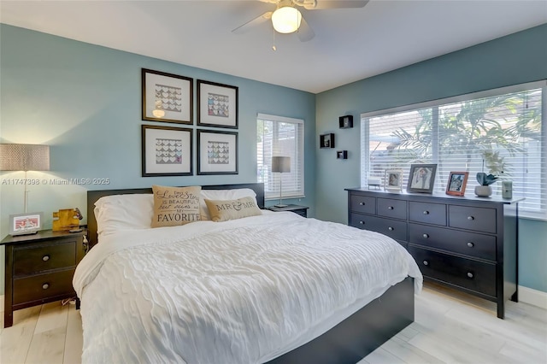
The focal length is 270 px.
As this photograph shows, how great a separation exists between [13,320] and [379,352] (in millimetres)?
2916

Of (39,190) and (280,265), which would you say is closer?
(280,265)

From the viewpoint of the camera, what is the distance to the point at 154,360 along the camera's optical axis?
0.96 metres

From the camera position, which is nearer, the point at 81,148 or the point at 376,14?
the point at 376,14

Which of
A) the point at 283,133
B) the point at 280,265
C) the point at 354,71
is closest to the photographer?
the point at 280,265

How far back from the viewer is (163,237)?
2137 mm

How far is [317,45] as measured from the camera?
281cm

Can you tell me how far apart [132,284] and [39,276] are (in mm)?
1689

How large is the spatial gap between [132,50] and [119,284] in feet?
8.67

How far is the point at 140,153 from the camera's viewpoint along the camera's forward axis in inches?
121

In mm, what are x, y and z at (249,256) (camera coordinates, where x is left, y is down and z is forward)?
(150, 478, 1703)

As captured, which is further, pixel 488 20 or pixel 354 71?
pixel 354 71

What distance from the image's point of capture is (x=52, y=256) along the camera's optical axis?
2344 mm

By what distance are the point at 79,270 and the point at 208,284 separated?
3.89 ft

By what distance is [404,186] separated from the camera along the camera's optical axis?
137 inches

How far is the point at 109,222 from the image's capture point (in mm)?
2441

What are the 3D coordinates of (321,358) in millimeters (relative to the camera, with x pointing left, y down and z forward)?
(-279, 1020, 1541)

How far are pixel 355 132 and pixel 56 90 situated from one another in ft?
12.1

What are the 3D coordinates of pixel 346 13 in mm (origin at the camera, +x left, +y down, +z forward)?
(-605, -1398, 2209)

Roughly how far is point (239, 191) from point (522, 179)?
3.02m

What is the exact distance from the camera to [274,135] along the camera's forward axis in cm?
424

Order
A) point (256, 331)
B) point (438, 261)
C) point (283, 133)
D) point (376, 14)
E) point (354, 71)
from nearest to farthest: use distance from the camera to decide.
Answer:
point (256, 331) → point (376, 14) → point (438, 261) → point (354, 71) → point (283, 133)

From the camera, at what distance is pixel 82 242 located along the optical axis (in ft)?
8.15
